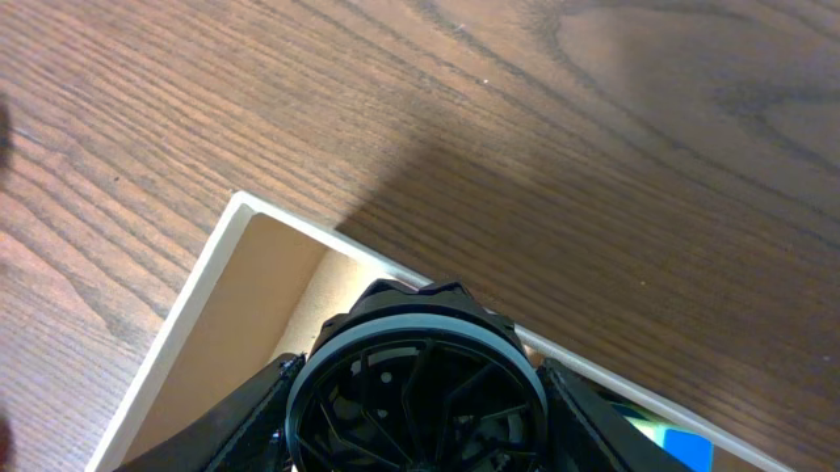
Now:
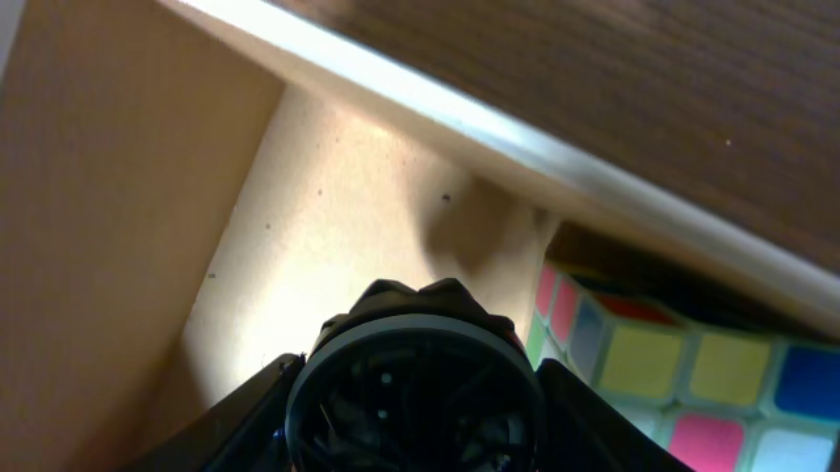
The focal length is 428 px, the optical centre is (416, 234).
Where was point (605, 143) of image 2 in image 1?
[557, 280]
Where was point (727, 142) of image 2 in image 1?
[642, 283]
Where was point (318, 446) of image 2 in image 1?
on the gripper
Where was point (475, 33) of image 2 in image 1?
[465, 204]
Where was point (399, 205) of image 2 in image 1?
hidden
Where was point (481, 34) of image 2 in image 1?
[468, 205]
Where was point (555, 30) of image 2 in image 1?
[519, 204]
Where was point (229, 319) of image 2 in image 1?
hidden
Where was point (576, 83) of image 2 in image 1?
[535, 238]
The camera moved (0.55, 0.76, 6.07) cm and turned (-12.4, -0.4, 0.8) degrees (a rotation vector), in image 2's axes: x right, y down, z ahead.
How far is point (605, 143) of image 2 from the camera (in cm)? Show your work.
Same point in image 1: (557, 280)
Lens distortion: small
With the camera's turn undone = (557, 280) rotated by (12.4, 0.4, -0.8) degrees = (560, 185)
Disparity in x = 560 − 605 = -45 px
Pixels from centre = 560 − 416 = 144 px
Depth = (focal length × move right − pixels from centre × move ahead) ÷ disparity = (428 × 0.55 − 144 × 6.07) ÷ (-45) = (235.4 − 874.08) ÷ (-45) = -638.68 ÷ (-45) = 14.2 cm
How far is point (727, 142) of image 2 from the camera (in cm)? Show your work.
Same point in image 1: (642, 283)
Lens distortion: small
With the camera's turn undone = (642, 283) rotated by (12.4, 0.4, -0.8) degrees = (646, 187)
Disparity in x = 646 − 727 = -81 px
Pixels from centre = 646 − 416 = 230 px
Depth = (focal length × move right − pixels from centre × move ahead) ÷ disparity = (428 × 0.55 − 230 × 6.07) ÷ (-81) = (235.4 − 1396.1) ÷ (-81) = -1160.7 ÷ (-81) = 14.3 cm
